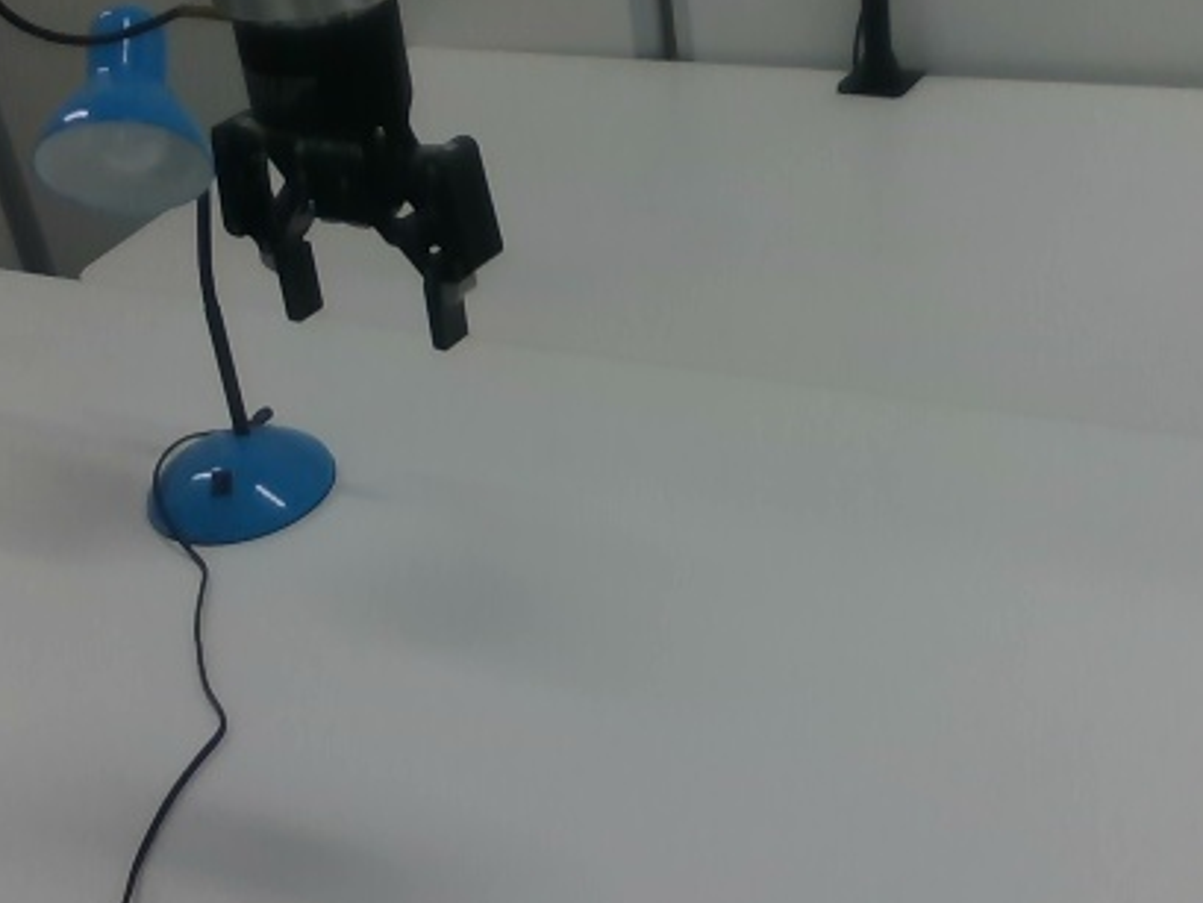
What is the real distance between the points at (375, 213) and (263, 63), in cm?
8.5
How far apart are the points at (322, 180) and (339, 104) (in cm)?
5.8
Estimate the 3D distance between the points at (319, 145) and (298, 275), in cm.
8.6
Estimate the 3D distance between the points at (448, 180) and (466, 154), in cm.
1.8
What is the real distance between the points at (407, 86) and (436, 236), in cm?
7.3
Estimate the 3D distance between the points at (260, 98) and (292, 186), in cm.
5.3
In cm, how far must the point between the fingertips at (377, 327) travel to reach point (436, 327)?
5.0
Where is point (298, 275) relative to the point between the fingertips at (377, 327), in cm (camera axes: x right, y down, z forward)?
-4.1, -2.7, 0.8
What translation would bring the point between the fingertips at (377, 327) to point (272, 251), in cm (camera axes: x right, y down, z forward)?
-5.2, -3.8, -0.6
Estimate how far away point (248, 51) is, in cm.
79.5
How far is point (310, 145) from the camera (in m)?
0.838
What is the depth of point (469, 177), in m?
0.818
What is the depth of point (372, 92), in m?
0.801
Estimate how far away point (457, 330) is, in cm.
85.4
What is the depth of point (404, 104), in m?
0.820
